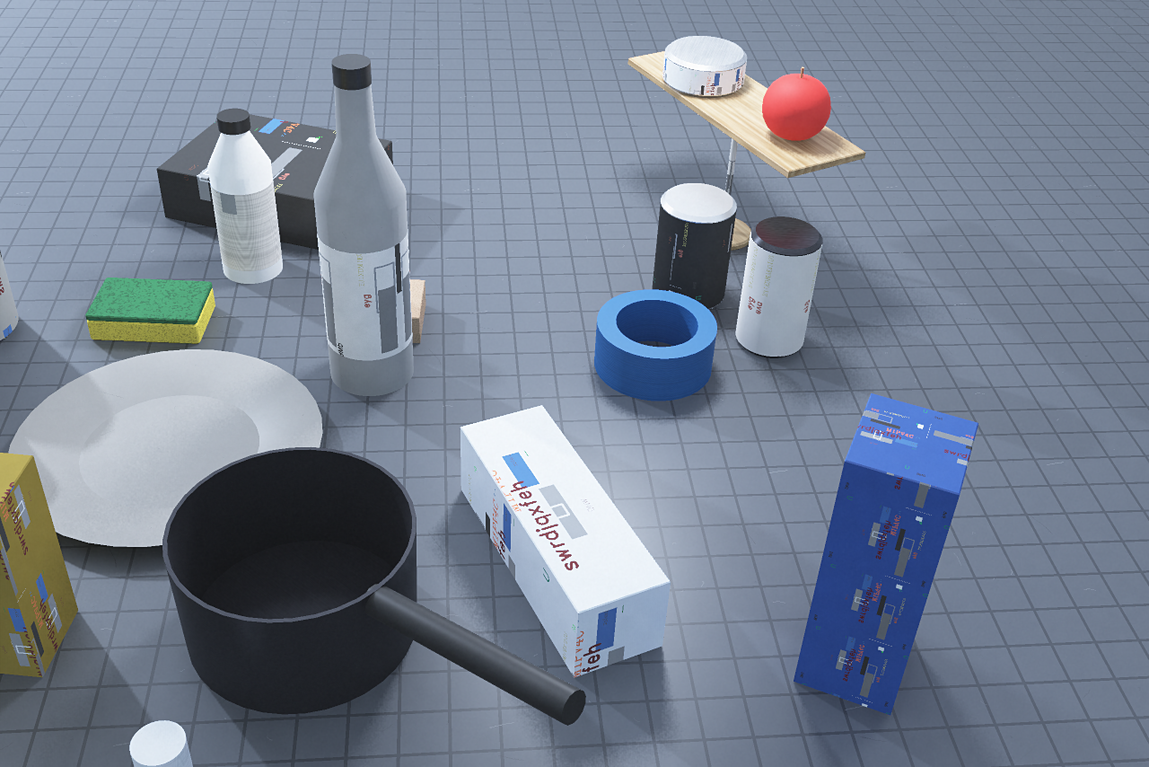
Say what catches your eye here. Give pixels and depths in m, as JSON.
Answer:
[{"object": "box", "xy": [882, 550], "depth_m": 0.789}, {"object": "bottle", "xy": [363, 245], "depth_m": 1.030}]

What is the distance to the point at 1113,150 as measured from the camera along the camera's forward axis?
5.199 ft

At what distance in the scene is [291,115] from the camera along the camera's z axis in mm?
1562

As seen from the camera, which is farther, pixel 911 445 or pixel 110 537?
pixel 110 537

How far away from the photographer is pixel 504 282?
1.282 metres

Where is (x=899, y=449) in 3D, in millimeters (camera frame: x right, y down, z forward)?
(200, 41, 772)

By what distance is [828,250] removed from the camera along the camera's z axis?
1361mm

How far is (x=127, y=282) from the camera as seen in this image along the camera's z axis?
1.201 metres

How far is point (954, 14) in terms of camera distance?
193.4 centimetres

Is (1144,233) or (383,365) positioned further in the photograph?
(1144,233)

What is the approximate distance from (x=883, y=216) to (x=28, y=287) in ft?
3.007

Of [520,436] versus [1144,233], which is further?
[1144,233]

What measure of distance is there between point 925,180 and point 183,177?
0.851 metres

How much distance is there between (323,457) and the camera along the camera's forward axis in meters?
0.924

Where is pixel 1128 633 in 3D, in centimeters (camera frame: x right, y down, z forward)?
(41.6, 18.8, 94.0)

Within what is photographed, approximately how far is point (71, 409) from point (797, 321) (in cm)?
65.4

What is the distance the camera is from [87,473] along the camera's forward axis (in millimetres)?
1023

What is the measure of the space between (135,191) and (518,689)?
0.895 meters
